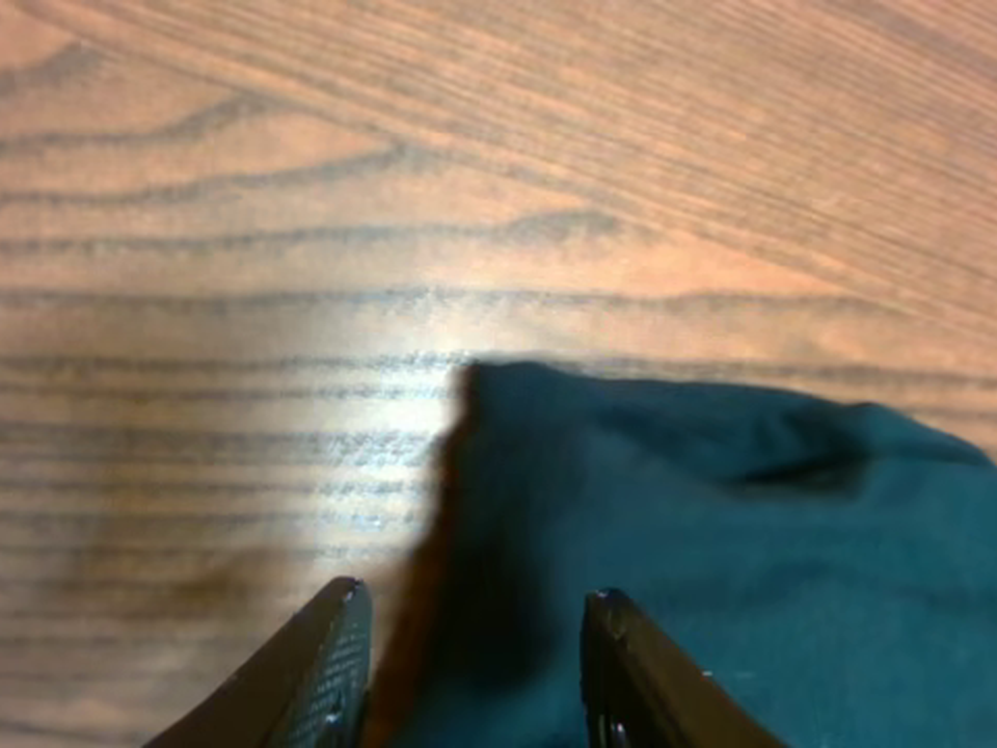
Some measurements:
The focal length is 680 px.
hand lateral shift for the dark garment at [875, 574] (cm; count right as positive): 10.1
